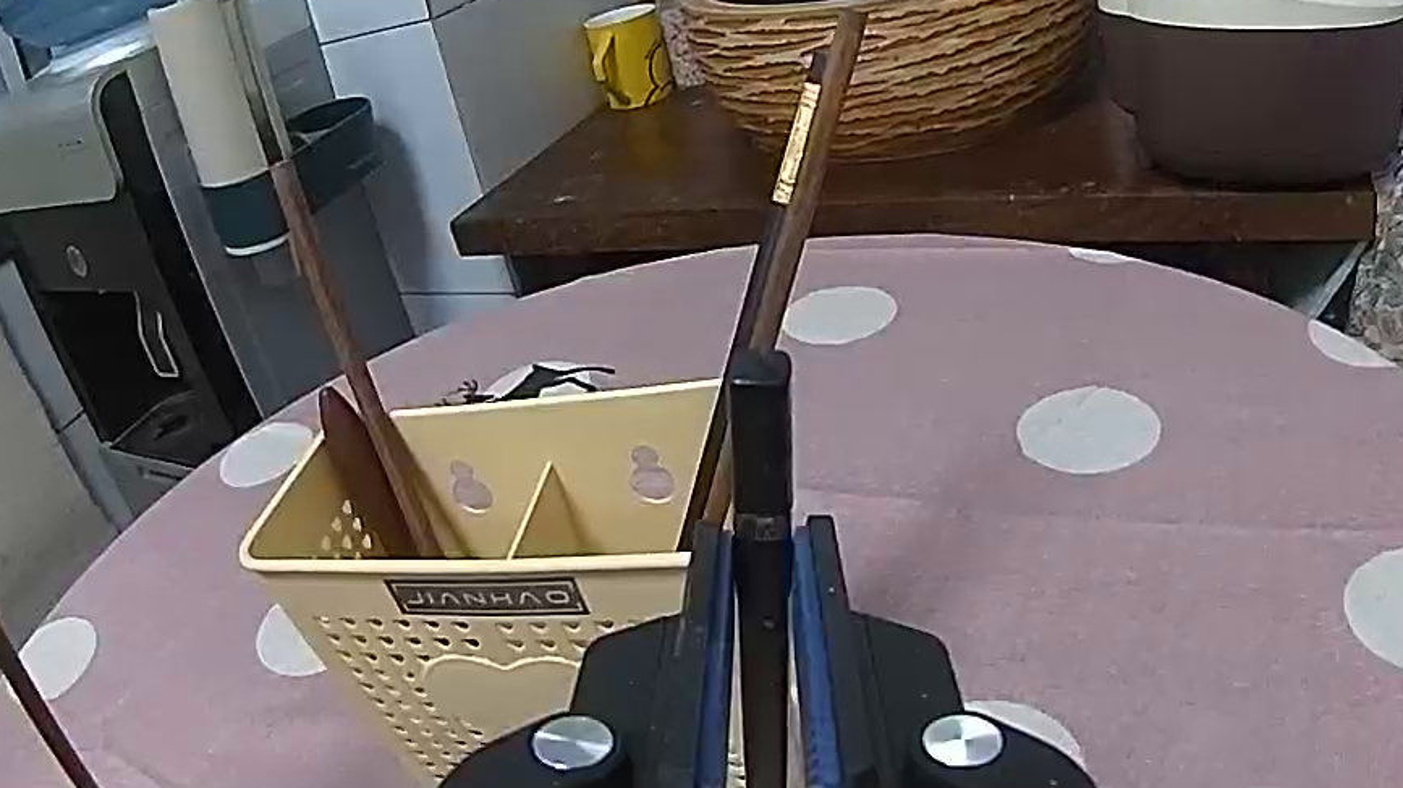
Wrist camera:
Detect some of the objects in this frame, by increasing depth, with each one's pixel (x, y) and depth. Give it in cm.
- brown wooden chopstick: [796, 196], 25.1 cm
- brown wooden chopstick: [392, 474], 29.0 cm
- cream plastic basket: [560, 516], 29.1 cm
- yellow mug: [628, 57], 108.7 cm

